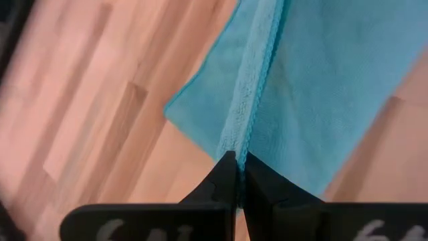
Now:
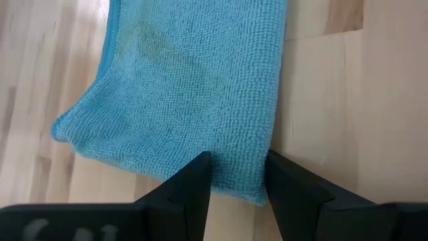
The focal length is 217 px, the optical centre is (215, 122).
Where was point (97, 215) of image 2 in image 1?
on the gripper
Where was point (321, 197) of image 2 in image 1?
on the gripper
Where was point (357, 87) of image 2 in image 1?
[415, 150]
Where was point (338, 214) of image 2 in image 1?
on the gripper
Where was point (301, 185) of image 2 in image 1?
on the gripper
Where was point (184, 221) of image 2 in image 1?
on the gripper
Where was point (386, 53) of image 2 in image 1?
out of view
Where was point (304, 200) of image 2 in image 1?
on the gripper
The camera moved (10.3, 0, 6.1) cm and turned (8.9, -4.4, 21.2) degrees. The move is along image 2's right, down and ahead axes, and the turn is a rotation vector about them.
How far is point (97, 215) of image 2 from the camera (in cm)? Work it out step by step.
In image 1: it moves with the camera, so can't triangulate
Estimated depth ≈ 3.5 cm
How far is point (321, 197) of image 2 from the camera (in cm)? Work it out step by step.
In image 1: it moves with the camera, so can't triangulate
Estimated depth ≈ 6.1 cm
